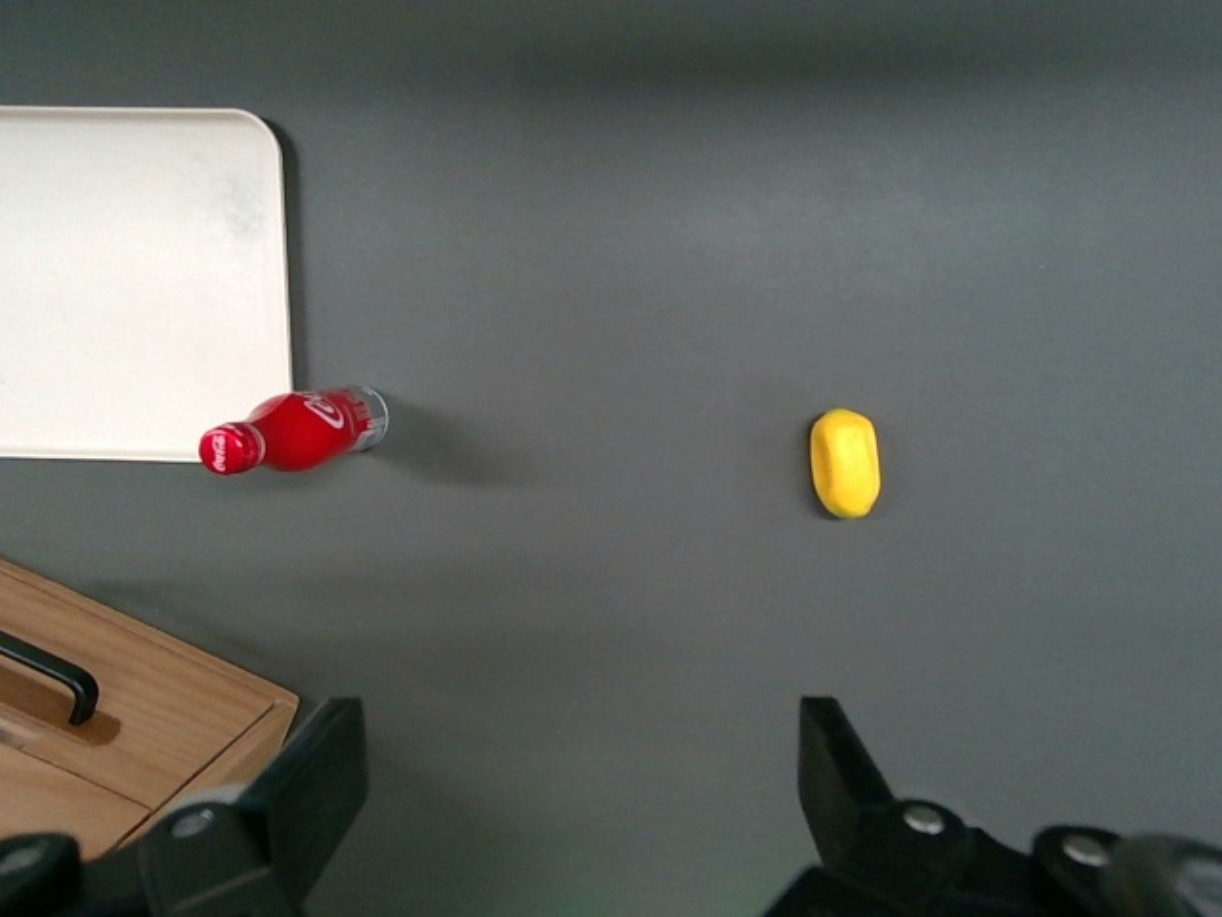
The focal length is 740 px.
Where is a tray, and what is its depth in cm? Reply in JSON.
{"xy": [142, 214], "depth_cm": 56.3}
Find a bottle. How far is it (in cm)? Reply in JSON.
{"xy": [294, 430], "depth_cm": 45.1}
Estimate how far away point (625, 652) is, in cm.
60.0
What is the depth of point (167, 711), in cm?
53.5
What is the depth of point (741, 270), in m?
0.56
